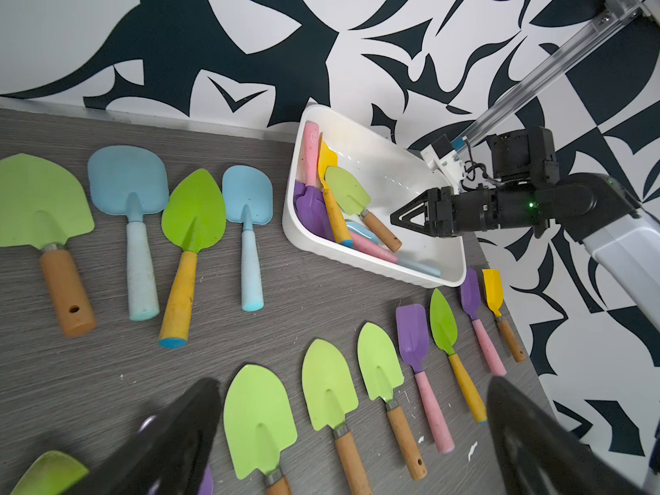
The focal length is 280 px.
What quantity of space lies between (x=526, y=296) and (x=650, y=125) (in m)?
0.398

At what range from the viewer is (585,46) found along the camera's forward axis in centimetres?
50.7

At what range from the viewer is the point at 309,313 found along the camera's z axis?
1.323 ft

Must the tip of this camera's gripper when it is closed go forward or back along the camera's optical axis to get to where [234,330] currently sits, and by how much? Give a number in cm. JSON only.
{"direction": "forward", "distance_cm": 25.2}

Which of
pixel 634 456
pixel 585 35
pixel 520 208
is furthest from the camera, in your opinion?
pixel 634 456

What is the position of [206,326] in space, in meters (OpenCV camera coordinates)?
(-0.143, 0.086, 0.336)

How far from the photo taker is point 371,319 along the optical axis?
0.450 metres

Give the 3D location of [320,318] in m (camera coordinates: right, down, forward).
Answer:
(-0.011, 0.096, 0.409)

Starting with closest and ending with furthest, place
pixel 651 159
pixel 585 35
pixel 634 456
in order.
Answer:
pixel 651 159
pixel 585 35
pixel 634 456

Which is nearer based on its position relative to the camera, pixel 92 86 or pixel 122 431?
pixel 122 431

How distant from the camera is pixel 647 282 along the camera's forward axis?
264 millimetres

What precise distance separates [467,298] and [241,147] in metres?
0.514

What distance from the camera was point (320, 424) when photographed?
351 mm

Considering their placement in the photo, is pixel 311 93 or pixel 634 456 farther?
pixel 634 456

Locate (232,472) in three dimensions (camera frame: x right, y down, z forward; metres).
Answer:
(-0.100, 0.218, 0.302)

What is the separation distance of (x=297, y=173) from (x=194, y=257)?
191 mm

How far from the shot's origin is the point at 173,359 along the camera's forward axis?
311mm

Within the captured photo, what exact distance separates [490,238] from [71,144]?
842mm

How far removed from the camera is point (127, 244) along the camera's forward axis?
31.9 cm

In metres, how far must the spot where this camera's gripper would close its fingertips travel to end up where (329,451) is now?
0.317

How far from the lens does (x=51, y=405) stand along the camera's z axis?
260 mm

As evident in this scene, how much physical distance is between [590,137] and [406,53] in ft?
1.391

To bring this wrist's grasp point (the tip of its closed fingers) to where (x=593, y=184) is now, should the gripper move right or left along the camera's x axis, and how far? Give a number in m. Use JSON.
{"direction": "right", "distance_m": 0.282}

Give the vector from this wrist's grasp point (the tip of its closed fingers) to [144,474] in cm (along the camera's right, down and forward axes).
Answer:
(-4.9, 0.2, -2.8)

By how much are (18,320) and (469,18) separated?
67.3cm

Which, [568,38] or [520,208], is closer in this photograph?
[520,208]

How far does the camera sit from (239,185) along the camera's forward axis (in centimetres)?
40.4
